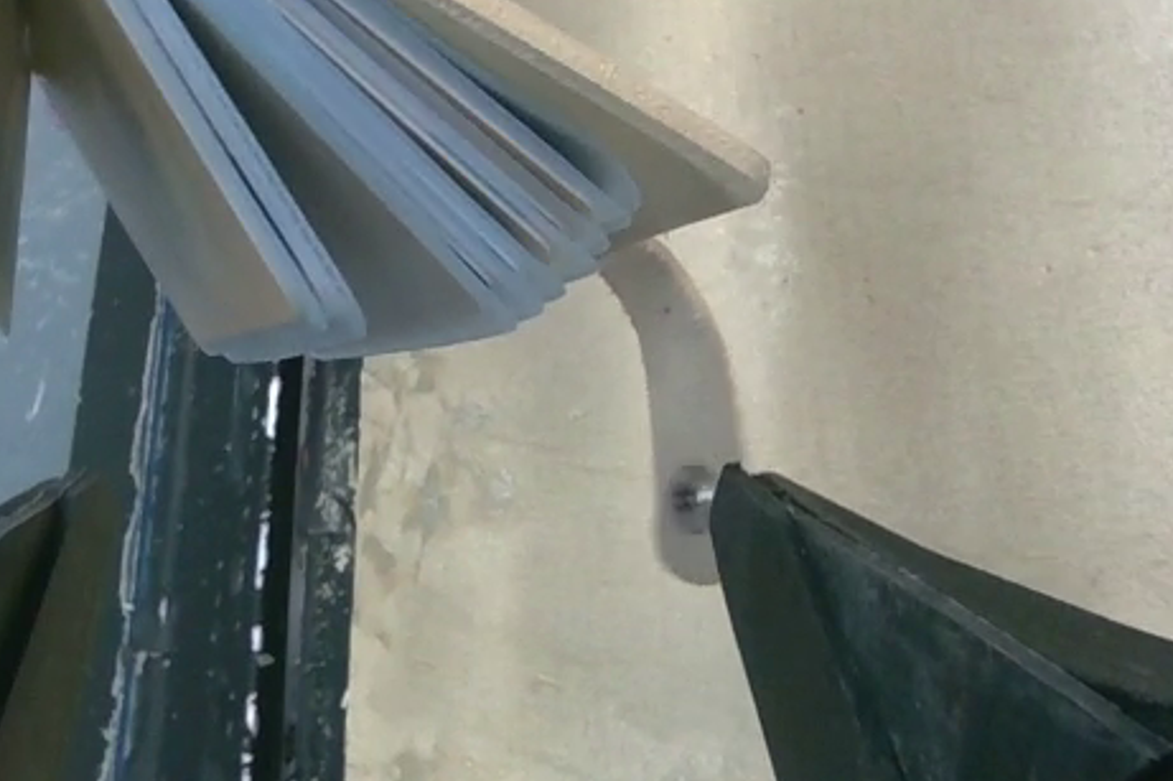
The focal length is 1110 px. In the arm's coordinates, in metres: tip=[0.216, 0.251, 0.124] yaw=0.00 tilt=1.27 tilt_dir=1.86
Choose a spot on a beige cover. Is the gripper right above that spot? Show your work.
Beige cover: pixel (695, 166)
Where the gripper would land: (791, 601)
Error right in the picture ≈ 0.056 m, after correcting for the viewing angle (in raw pixels, the point is left of the landing spot)
Error up in the picture ≈ 0.026 m
Picture right, in the arm's axes = (cos(yaw), sin(yaw)) = (cos(0.00), sin(0.00)) = (1.000, 0.000)
Picture up, in the arm's axes = (-sin(yaw), cos(yaw)) = (0.000, 1.000)
Move = error right × picture right + error up × picture up = 0.056 × (1.000, 0.000) + 0.026 × (0.000, 1.000) = (0.056, 0.026) m
New position = tip + move = (0.216, 0.251) + (0.056, 0.026) = (0.272, 0.277) m
Length of the move = √(0.056² + 0.026²) = 0.062 m
Lined up (within 0.02 m)? 0.062 ≥ 0.02, so no
